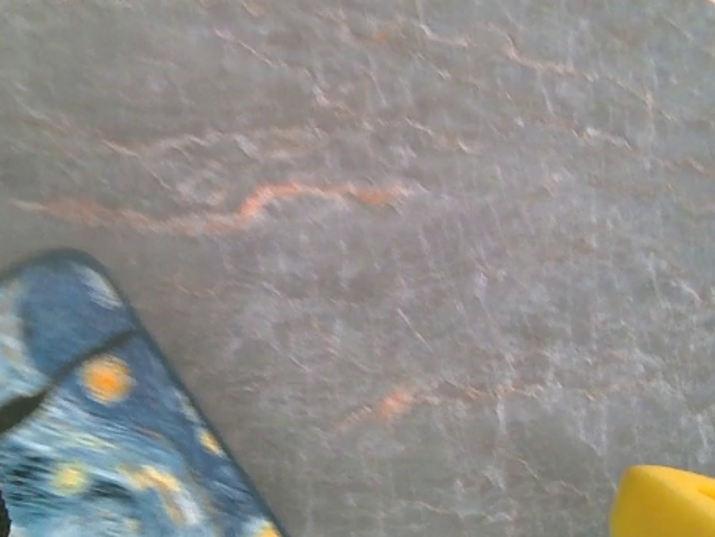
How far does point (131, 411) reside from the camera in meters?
0.168

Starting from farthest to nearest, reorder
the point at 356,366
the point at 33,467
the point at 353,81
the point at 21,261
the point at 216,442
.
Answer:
the point at 353,81
the point at 356,366
the point at 21,261
the point at 216,442
the point at 33,467

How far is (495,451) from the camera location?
0.313m

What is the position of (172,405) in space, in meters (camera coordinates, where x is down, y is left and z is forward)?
(0.040, 0.054, 0.174)

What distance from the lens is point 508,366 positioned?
325 mm

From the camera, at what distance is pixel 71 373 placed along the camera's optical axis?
16.2cm

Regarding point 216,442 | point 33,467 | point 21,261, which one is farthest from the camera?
point 21,261

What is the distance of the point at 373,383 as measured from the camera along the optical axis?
0.946 feet

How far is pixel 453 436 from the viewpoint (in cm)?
30.3

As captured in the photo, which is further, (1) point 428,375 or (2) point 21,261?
(1) point 428,375

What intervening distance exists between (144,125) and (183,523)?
0.167m

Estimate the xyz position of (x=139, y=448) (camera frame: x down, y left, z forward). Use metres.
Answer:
(0.051, 0.061, 0.167)

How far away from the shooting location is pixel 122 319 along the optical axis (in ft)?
0.561

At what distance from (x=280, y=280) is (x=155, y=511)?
0.127 meters

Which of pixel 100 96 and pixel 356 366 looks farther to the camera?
pixel 356 366

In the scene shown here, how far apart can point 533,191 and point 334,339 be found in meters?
0.150

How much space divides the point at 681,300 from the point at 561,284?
0.095 metres

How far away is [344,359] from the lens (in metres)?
0.284

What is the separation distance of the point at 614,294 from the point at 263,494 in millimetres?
232

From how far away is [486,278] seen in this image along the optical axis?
32.8 cm

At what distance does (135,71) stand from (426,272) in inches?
6.57

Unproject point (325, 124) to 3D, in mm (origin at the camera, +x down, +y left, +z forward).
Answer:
(-70, 16, 300)

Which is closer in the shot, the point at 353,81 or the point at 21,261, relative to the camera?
the point at 21,261
